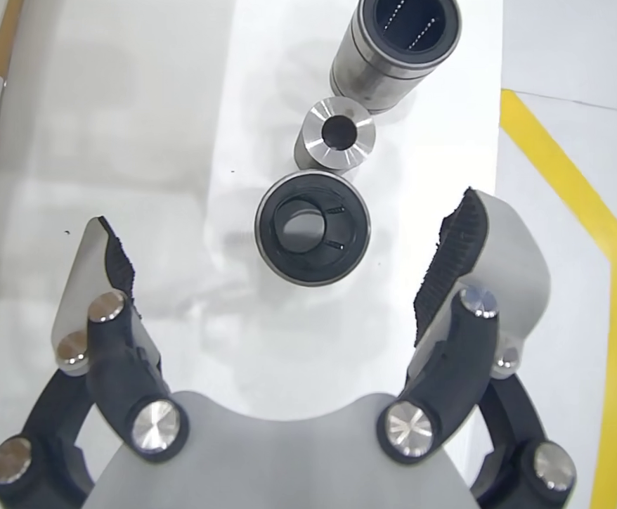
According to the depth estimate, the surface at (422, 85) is 21.1 cm from the camera.
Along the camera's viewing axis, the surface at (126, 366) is 7.5 cm out.
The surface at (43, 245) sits 19.8 cm from the camera.
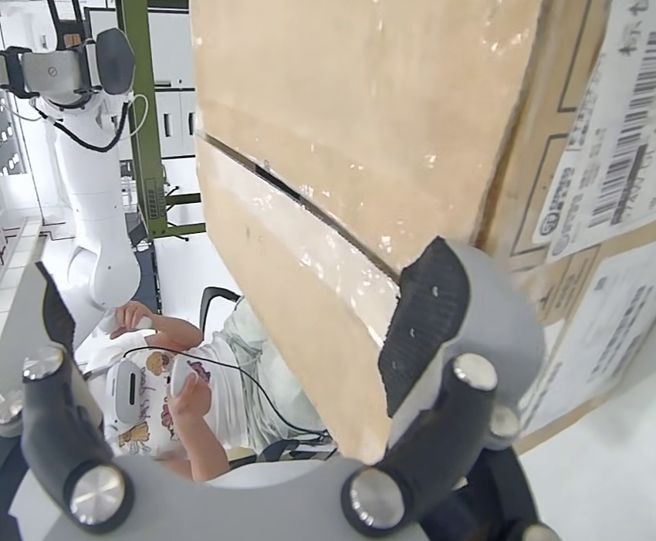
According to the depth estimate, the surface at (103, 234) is 49.3 cm from the camera.
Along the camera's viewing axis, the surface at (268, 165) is 19.8 cm out.
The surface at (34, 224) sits 543.1 cm from the camera.
